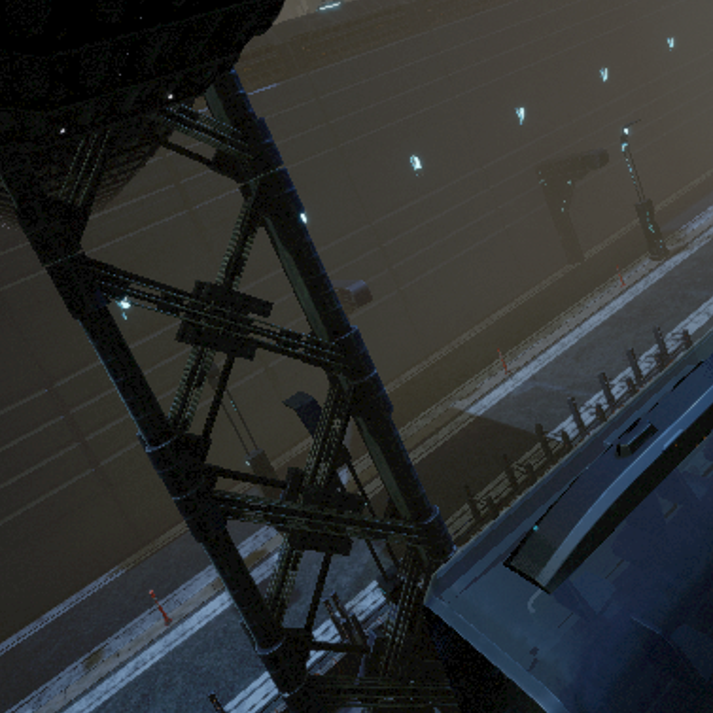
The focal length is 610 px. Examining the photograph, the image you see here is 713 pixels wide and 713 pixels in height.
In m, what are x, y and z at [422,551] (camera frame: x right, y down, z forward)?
(1.05, 2.91, 9.88)

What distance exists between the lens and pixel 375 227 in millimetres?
22854

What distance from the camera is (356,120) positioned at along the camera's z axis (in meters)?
21.8

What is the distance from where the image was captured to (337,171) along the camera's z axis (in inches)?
866

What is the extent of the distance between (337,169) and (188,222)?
230 inches

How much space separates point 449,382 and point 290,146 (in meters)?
10.2

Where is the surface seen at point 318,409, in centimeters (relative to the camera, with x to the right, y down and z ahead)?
(-56, 75, 964)

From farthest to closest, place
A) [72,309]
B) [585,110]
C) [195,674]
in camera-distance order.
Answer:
[585,110] → [195,674] → [72,309]

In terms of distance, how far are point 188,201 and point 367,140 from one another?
282 inches

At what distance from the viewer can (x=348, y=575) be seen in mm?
14989

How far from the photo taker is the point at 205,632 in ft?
50.9

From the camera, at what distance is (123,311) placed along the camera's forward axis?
19.4 m

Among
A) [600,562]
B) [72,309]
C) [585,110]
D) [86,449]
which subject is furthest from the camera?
[585,110]

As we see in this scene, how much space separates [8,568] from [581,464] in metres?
16.4

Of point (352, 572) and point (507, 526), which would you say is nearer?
point (507, 526)

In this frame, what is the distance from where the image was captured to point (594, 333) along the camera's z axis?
2028cm

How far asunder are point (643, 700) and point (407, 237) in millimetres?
18966

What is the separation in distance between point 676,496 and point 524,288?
20136 mm

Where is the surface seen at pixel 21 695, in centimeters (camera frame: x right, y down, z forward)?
(-805, 798, 1659)

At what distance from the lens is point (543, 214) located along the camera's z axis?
26.4 m

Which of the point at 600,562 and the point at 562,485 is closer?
the point at 600,562

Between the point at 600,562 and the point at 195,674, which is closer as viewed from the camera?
the point at 600,562

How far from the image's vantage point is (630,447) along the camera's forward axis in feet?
20.0
